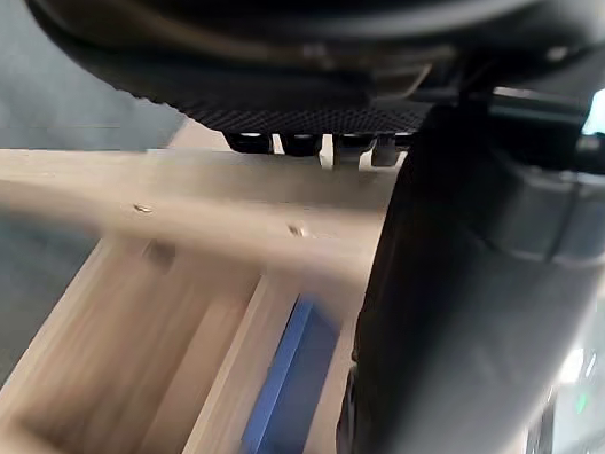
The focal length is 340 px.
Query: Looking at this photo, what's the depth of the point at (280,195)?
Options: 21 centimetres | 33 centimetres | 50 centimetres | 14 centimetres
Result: 14 centimetres
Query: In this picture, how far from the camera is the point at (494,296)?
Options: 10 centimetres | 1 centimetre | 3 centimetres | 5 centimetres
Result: 5 centimetres
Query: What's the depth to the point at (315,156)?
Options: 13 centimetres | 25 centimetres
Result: 13 centimetres
